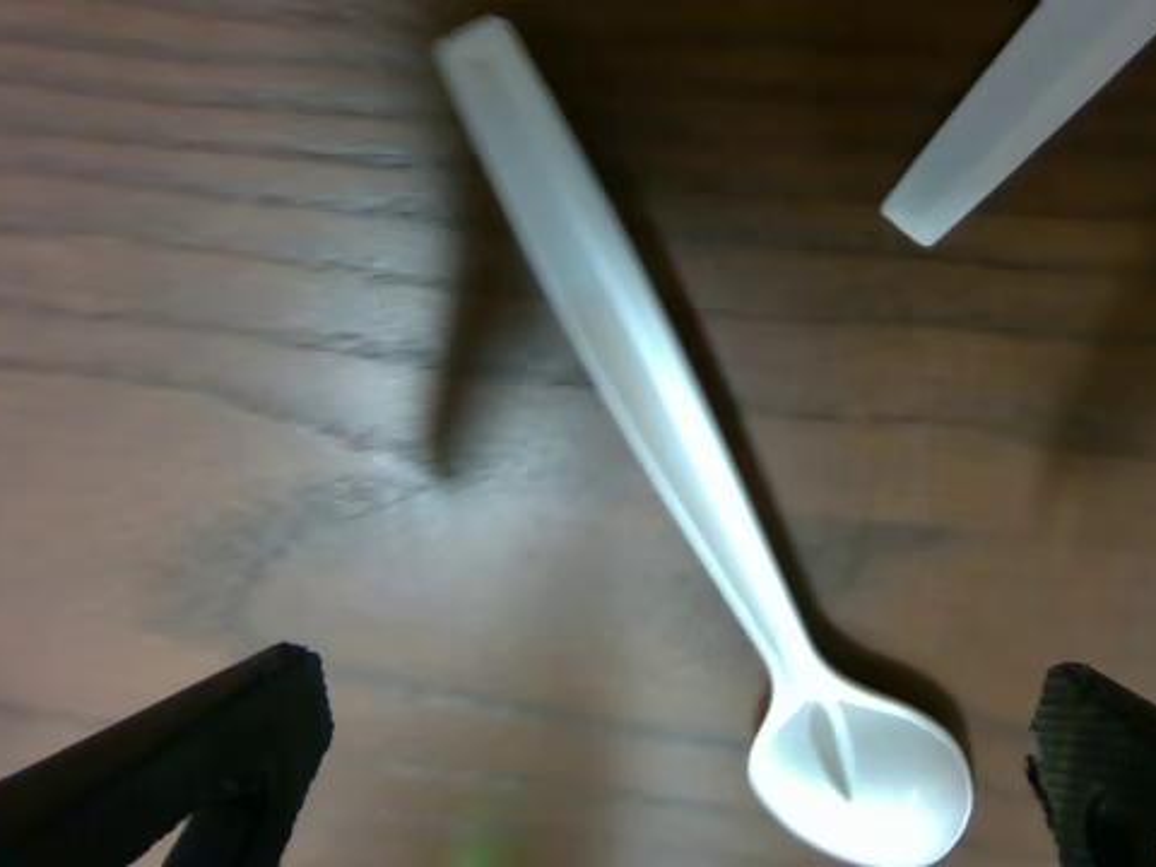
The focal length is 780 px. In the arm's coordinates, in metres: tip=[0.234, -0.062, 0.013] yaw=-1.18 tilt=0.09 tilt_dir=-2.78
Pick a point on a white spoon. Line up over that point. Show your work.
White spoon: pixel (856, 767)
Where the gripper would land: (674, 563)
Error right in the picture ~ 0.032 m
Error up in the picture ~ -0.045 m
Picture right, in the arm's axes = (cos(yaw), sin(yaw)) = (cos(-1.18), sin(-1.18)) = (0.381, -0.925)
Picture up, in the arm's axes = (-sin(yaw), cos(yaw)) = (0.925, 0.381)
Move = error right * picture right + error up * picture up = 0.032 * (0.381, -0.925) + (-0.045) * (0.925, 0.381) = (-0.029, -0.047) m
New position = tip + move = (0.234, -0.062) + (-0.029, -0.047) = (0.205, -0.109) m
Length of the move = sqrt((-0.029)**2 + (-0.047)**2) = 0.055 m
Lined up already (within 0.02 m)? 0.055 >= 0.02, so no
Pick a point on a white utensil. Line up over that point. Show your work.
White utensil: pixel (1080, 37)
Where the gripper would land: (674, 563)
Error right in the picture ~ 0.042 m
Error up in the picture ~ 0.073 m
Picture right, in the arm's axes = (cos(yaw), sin(yaw)) = (cos(-1.18), sin(-1.18)) = (0.381, -0.925)
Picture up, in the arm's axes = (-sin(yaw), cos(yaw)) = (0.925, 0.381)
Move = error right * picture right + error up * picture up = 0.042 * (0.381, -0.925) + 0.073 * (0.925, 0.381) = (0.084, -0.011) m
New position = tip + move = (0.234, -0.062) + (0.084, -0.011) = (0.318, -0.073) m
Length of the move = sqrt(0.084**2 + (-0.011)**2) = 0.085 m
Lined up already (within 0.02 m)? 0.085 >= 0.02, so no
